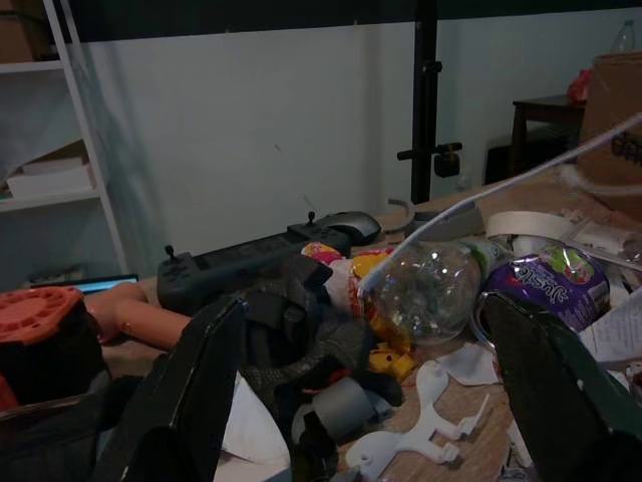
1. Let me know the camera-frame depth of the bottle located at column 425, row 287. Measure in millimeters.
approximately 268 millimeters
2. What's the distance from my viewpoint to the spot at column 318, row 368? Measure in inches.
approximately 9.7 inches
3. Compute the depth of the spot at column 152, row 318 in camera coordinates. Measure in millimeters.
approximately 329 millimeters
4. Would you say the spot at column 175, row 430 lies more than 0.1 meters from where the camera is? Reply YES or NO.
NO
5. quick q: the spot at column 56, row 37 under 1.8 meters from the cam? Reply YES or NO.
YES
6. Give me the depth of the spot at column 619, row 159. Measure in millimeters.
approximately 497 millimeters
